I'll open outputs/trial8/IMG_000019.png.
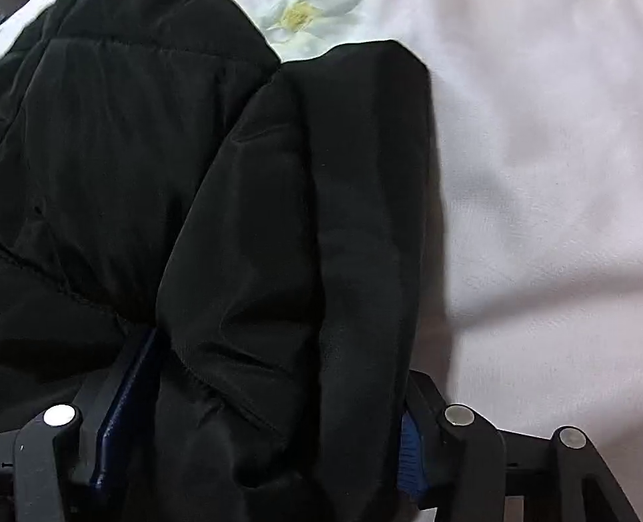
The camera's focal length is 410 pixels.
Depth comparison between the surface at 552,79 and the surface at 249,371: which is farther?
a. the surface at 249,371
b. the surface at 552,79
b.
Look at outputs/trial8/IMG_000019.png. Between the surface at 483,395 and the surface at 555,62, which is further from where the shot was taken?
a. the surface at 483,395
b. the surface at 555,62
b.
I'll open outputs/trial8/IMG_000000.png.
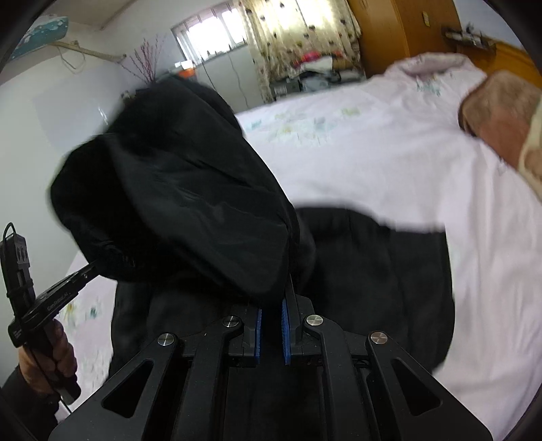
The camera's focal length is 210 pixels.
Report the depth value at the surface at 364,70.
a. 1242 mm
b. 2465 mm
a.
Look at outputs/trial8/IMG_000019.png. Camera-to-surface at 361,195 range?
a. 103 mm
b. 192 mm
a.
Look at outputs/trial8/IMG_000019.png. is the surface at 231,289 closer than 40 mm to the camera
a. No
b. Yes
a.
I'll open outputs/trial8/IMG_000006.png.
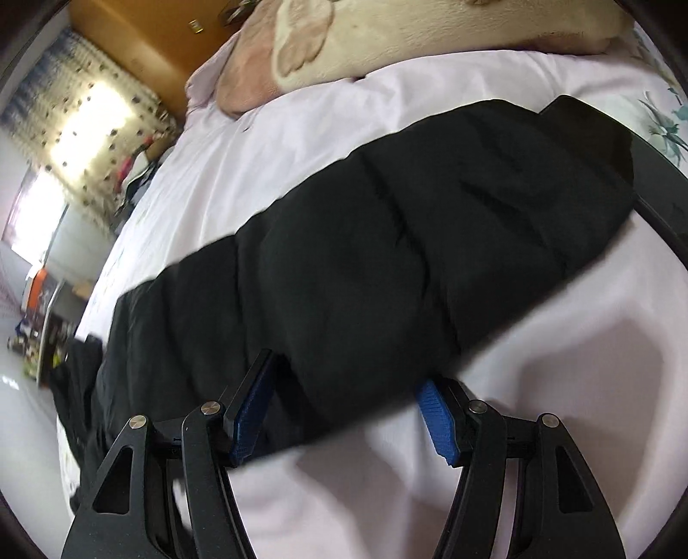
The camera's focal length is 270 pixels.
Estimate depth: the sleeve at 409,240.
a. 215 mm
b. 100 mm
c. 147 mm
b.
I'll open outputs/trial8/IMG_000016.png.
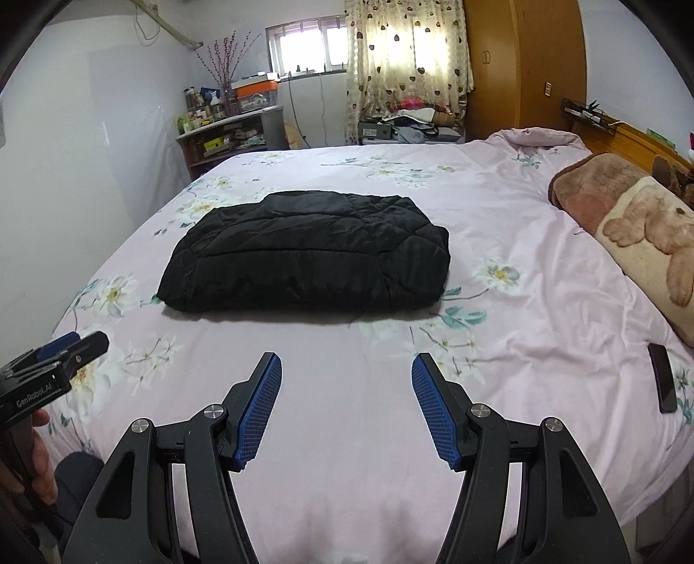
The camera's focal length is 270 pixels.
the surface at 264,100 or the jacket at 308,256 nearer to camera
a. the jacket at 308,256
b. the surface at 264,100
a.
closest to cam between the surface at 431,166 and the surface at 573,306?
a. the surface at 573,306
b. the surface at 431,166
a.
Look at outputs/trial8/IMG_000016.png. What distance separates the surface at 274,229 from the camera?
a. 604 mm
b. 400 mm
b.
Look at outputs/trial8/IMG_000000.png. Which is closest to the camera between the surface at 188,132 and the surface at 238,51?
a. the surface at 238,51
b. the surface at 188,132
b.
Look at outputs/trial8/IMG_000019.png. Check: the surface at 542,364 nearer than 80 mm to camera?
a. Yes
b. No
b.
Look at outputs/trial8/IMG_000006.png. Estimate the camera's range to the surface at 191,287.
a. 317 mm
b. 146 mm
b.
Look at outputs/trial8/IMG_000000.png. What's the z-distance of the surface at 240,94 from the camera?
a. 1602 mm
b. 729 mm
a.
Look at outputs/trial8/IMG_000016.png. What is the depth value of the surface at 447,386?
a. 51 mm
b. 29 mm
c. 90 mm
c.
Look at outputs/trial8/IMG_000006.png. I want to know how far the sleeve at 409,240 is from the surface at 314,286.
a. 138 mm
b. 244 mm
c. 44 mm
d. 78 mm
c.
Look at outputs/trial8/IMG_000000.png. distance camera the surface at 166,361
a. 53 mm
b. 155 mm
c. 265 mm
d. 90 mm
a.
